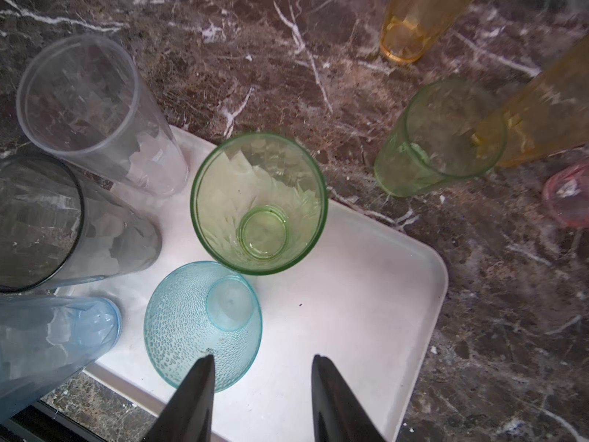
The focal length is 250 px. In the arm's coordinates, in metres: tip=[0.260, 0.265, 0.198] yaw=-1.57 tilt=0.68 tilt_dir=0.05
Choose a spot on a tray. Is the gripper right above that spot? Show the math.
Tray: at (351, 307)
Where the gripper would land: (268, 314)
Error right in the picture ≈ 0.090 m
Error up in the picture ≈ 0.007 m
Picture right, in the arm's axes = (cos(yaw), sin(yaw)) = (cos(-1.57), sin(-1.57)) = (0.001, -1.000)
Picture up, in the arm's axes = (-sin(yaw), cos(yaw)) = (1.000, 0.001)
Move = error right * picture right + error up * picture up = 0.090 * (0.001, -1.000) + 0.007 * (1.000, 0.001) = (0.007, -0.090) m
Goal = tip + move = (0.260, 0.265) + (0.007, -0.090) = (0.267, 0.175) m
Distance to move = sqrt(0.007^2 + (-0.090)^2) = 0.090 m
Lined up (within 0.02 m)? 0.090 >= 0.02, so no
